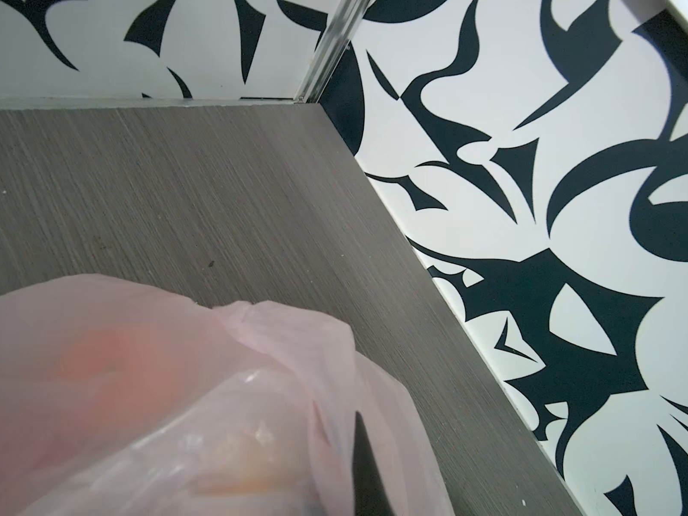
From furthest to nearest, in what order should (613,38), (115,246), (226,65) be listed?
(226,65)
(613,38)
(115,246)

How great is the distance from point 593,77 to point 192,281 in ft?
1.702

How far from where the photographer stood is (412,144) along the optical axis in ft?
1.708

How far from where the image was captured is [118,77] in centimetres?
39.0

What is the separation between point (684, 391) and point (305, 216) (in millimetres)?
572

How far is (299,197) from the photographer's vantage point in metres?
0.446

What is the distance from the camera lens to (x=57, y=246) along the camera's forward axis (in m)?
0.263

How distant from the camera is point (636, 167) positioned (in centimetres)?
35.1

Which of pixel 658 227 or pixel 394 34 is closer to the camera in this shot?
pixel 658 227

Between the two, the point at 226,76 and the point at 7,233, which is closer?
the point at 7,233

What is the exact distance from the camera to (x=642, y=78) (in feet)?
1.069

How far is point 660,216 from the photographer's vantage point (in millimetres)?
352

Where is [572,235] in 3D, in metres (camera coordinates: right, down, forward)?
(0.330, -0.030, 0.415)

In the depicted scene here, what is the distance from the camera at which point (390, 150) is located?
0.550 meters

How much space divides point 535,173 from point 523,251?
11.5cm

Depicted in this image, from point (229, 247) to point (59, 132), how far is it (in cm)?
19.9

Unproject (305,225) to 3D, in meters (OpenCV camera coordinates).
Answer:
(-0.057, -0.045, 0.430)

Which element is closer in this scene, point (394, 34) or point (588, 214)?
point (588, 214)

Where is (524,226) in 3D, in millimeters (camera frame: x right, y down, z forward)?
(282, -45, 449)

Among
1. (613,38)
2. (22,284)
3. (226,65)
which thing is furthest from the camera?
(226,65)

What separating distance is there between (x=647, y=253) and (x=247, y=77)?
0.647 metres

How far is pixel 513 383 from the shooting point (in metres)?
0.536

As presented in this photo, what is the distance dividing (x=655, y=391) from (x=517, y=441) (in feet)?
0.669
